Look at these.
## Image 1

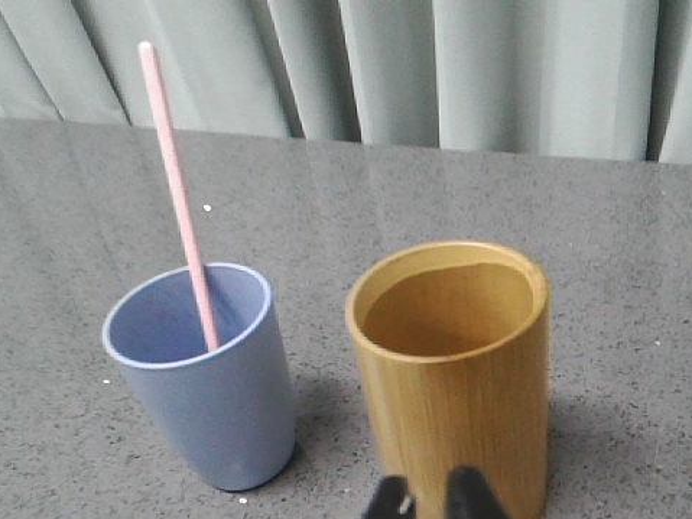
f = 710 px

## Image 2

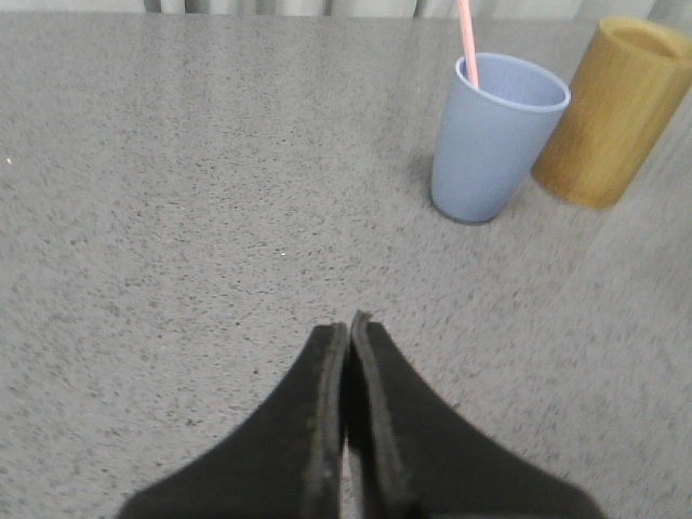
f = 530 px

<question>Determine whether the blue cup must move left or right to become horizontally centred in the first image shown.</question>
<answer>right</answer>
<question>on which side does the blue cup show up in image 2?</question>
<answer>right</answer>
